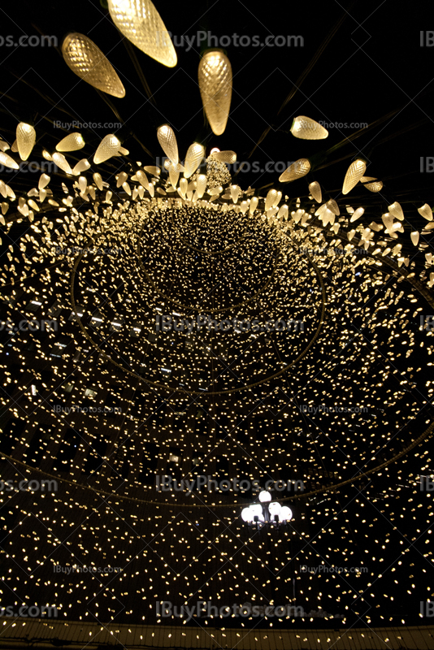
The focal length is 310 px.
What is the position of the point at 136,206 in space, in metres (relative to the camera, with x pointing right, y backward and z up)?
(-0.92, -3.54, 1.36)

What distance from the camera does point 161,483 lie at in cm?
723

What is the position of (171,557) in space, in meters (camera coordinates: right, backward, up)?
(-0.95, -6.49, -4.92)

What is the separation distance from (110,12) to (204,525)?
828cm

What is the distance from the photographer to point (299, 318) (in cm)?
534

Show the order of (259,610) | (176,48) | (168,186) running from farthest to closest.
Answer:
(259,610)
(168,186)
(176,48)

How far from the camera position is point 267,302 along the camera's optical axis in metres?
5.51

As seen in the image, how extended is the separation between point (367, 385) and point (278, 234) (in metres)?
2.89

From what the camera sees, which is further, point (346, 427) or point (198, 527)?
point (198, 527)

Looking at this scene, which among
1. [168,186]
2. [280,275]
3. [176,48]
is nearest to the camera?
[176,48]

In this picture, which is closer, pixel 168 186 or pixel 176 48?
pixel 176 48

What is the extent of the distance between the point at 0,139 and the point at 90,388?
6033mm

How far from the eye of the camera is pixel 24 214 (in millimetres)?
2998

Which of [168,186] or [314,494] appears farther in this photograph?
[314,494]

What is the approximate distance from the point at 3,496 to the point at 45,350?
317 centimetres

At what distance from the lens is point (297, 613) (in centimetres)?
605

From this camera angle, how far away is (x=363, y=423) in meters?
5.08

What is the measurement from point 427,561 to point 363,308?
4775mm

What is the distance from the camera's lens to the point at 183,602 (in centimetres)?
592

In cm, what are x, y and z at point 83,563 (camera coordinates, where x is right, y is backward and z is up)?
(-265, -608, -472)

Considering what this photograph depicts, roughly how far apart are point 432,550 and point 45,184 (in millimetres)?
7753

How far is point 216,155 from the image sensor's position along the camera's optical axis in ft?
6.84

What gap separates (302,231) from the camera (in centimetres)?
367
